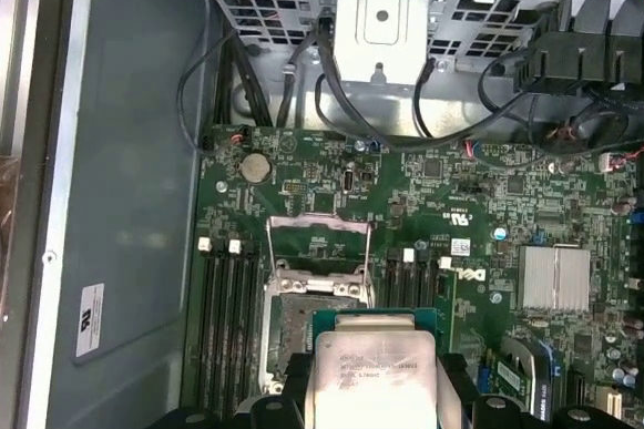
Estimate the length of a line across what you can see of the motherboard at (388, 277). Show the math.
Real size: about 30.5 cm
Edges: (190, 269), (632, 288)
Size in pixels = sqrt((632 - 190)^2 + (288 - 269)^2) = 442 px
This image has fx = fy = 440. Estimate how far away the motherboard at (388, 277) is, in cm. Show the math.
Distance = focal length * real size / size in pixels = 440 * 30.5 / 442 = 30.4 cm
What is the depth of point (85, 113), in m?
0.178
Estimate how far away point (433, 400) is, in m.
0.151
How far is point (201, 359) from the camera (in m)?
0.297
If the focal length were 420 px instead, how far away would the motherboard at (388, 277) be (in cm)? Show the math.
Distance = focal length * real size / size in pixels = 420 * 30.5 / 442 = 29.0 cm
